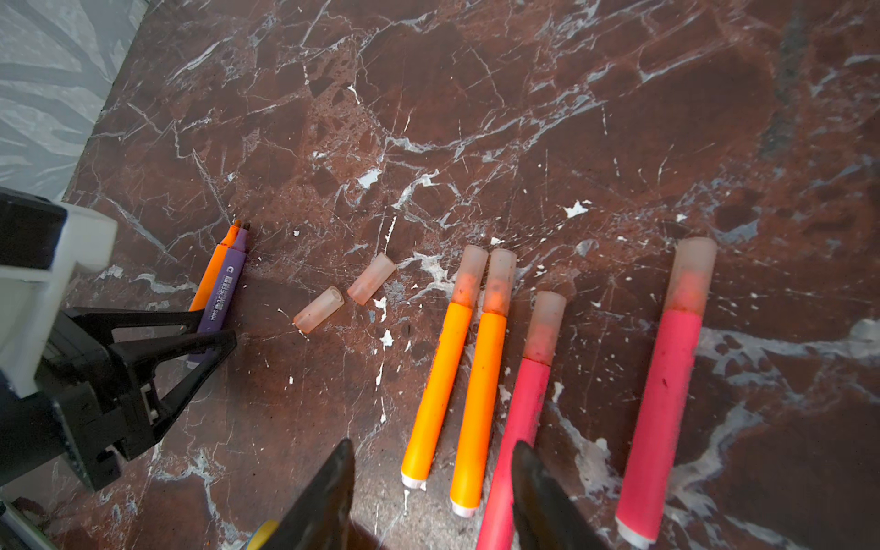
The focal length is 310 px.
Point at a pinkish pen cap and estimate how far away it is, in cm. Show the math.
Location: (380, 268)
Edges: (353, 299), (389, 258)
Span in the image = sqrt((389 - 353)^2 + (299 - 258)^2) = 55 px
Real span ≈ 3.6 cm
Distance = focal length * real span / span in the image = 310 * 3.6 / 55 = 20.3 cm
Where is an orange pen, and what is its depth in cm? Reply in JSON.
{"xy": [465, 491], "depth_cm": 15.8}
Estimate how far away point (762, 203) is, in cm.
15.5
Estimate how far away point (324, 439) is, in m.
0.208
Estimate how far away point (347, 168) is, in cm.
26.5
